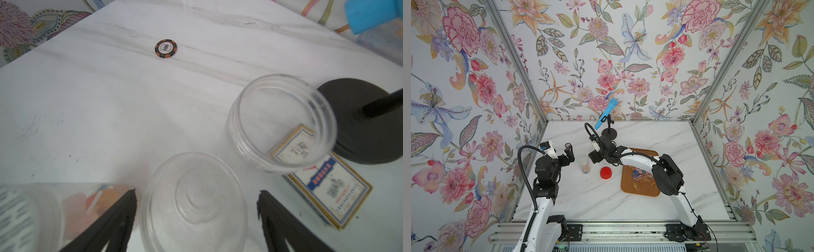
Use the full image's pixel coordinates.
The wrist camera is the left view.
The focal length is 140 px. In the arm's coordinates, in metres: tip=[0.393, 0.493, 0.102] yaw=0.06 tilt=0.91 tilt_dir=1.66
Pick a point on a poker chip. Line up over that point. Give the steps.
Poker chip: pixel (165, 48)
Where the gripper would land: (200, 197)
Offset right in the image ≈ -0.061 m
Offset up in the image ≈ 0.223 m
Image right, in the arm's axes = (cos(yaw), sin(yaw)) = (cos(0.06), sin(0.06)) = (0.998, 0.060)
Image up, in the arm's axes = (-sin(yaw), cos(yaw)) = (-0.060, 0.998)
Move = offset right * image right + offset up * image up = -0.061 * (0.998, 0.060) + 0.223 * (-0.060, 0.998) = (-0.074, 0.219) m
Goal = tip + move = (0.393, 0.493) + (-0.074, 0.219) = (0.319, 0.712) m
Distance to move = sqrt((-0.074)^2 + 0.219^2) = 0.231 m
Lined up to begin with (within 0.02 m)? 0.231 >= 0.02, so no
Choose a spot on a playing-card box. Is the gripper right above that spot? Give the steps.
Playing-card box: pixel (331, 189)
Where the gripper would land: (200, 197)
Offset right in the image ≈ 0.138 m
Offset up in the image ≈ 0.009 m
Image right, in the arm's axes = (cos(yaw), sin(yaw)) = (cos(0.06), sin(0.06)) = (0.998, 0.060)
Image up, in the arm's axes = (-sin(yaw), cos(yaw)) = (-0.060, 0.998)
Move = offset right * image right + offset up * image up = 0.138 * (0.998, 0.060) + 0.009 * (-0.060, 0.998) = (0.137, 0.017) m
Goal = tip + move = (0.393, 0.493) + (0.137, 0.017) = (0.530, 0.510) m
Distance to move = sqrt(0.137^2 + 0.017^2) = 0.138 m
Lined up (within 0.02 m)? 0.138 >= 0.02, so no
